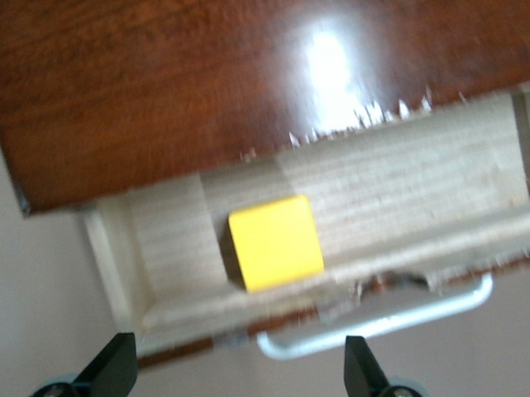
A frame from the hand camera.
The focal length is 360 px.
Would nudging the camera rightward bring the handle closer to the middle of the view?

yes

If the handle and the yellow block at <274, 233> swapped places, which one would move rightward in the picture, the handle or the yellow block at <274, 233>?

the yellow block

